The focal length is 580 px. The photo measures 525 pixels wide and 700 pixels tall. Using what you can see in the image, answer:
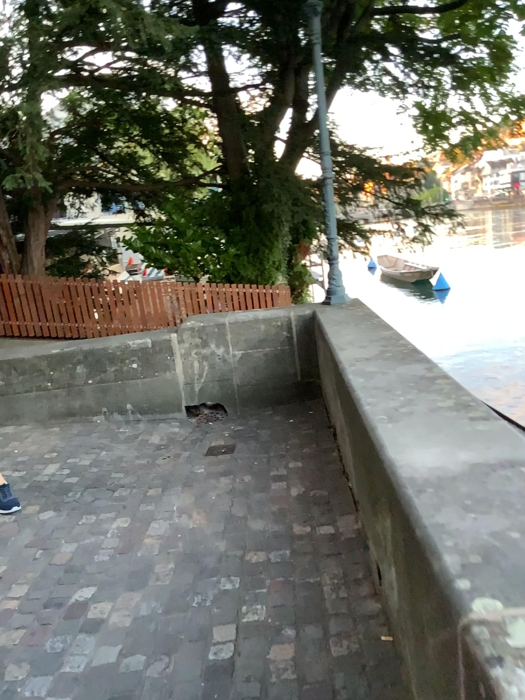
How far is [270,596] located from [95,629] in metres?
0.68

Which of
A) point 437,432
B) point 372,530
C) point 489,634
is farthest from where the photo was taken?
point 372,530

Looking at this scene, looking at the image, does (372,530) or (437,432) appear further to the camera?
(372,530)

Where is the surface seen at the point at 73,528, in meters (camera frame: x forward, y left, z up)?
(3.06, 0.99, -0.98)

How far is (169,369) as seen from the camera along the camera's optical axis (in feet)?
16.3

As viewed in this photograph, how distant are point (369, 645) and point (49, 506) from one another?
2112mm

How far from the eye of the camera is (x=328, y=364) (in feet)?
12.1

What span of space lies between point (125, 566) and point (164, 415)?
7.75 ft

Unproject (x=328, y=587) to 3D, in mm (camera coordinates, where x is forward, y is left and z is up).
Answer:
(2301, -264, -971)

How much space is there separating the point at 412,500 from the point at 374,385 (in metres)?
1.00

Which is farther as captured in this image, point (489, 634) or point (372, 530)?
point (372, 530)

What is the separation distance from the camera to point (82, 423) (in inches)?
191

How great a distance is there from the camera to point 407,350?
304cm

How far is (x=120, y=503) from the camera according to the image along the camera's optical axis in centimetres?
332

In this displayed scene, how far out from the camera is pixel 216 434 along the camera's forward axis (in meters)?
4.39

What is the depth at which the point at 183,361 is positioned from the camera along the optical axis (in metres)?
4.95

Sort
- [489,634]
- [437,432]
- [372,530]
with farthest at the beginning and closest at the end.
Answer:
[372,530] → [437,432] → [489,634]

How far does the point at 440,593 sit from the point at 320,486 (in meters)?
2.15

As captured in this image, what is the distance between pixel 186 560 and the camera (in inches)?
104

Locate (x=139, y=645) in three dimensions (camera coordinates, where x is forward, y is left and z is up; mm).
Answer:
(2098, 439, -1092)

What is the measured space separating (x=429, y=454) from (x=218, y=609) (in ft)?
3.59

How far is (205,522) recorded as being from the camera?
118 inches
